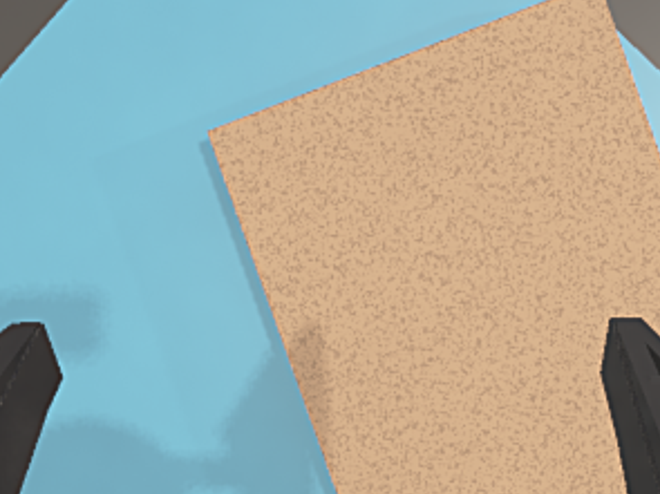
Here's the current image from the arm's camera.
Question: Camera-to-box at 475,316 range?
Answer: 31.8 centimeters

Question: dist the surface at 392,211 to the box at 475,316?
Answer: 5.1 centimeters

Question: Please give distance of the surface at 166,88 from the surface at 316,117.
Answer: 7.6 centimeters

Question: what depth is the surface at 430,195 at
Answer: 32.1 centimeters

